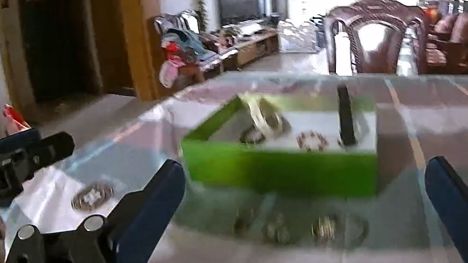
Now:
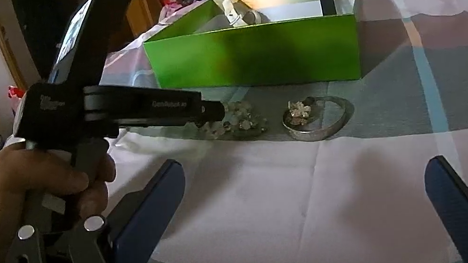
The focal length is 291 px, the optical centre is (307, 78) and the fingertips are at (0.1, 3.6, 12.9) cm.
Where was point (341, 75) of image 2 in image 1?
[359, 193]
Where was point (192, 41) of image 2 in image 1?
[227, 149]
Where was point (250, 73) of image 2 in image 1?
[277, 182]
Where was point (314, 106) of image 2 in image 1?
[338, 223]
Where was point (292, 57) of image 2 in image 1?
[317, 177]
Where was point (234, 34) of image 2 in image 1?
[267, 152]
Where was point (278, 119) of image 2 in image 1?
[307, 231]
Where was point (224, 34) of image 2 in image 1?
[257, 149]
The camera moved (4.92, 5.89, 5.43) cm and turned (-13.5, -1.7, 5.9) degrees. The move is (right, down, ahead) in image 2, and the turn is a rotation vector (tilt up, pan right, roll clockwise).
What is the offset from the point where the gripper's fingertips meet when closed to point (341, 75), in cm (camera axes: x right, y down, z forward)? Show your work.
Same point in image 1: (359, 193)
Lens distortion: too large to triangulate
Depth ≈ 30.8 cm
Right of the camera = (x − centre x) × depth ÷ focal length = (341 − 307) × 30.8 ÷ 291 = 3.6 cm
Down from the camera = (y − centre y) × depth ÷ focal length = (75 − 78) × 30.8 ÷ 291 = -0.3 cm
From the fingertips = (right, down, depth) − fingertips = (3.6, -0.3, 30.8) − (0.1, 3.6, 12.9) = (3.5, -3.9, 17.9) cm
Between the fingers? no
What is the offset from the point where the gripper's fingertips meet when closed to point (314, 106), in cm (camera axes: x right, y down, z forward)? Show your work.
Same point in image 1: (338, 223)
Lens distortion: too large to triangulate
Depth ≈ 28.0 cm
Right of the camera = (x − centre x) × depth ÷ focal length = (314 − 307) × 28.0 ÷ 291 = 0.7 cm
Down from the camera = (y − centre y) × depth ÷ focal length = (106 − 78) × 28.0 ÷ 291 = 2.7 cm
From the fingertips = (right, down, depth) − fingertips = (0.7, 2.7, 28.0) − (0.1, 3.6, 12.9) = (0.6, -0.9, 15.1) cm
Between the fingers? no
